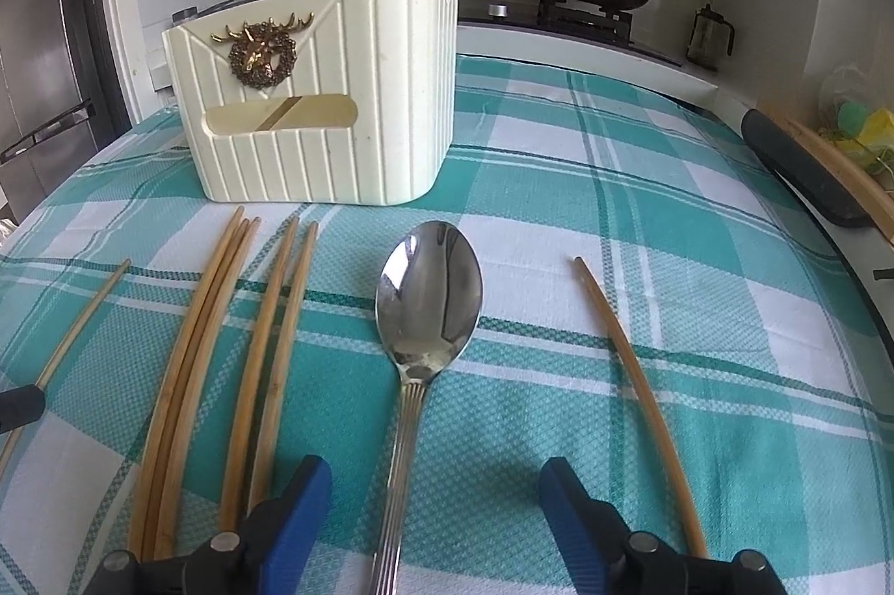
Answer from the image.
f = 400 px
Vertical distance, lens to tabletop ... 120 millimetres
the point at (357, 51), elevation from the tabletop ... 90 millimetres
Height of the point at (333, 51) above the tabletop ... 91 millimetres
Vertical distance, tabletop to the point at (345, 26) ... 103 millimetres
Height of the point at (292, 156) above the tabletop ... 32 millimetres
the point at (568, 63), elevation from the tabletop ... 18 millimetres
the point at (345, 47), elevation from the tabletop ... 92 millimetres
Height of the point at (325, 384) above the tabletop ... 0 millimetres
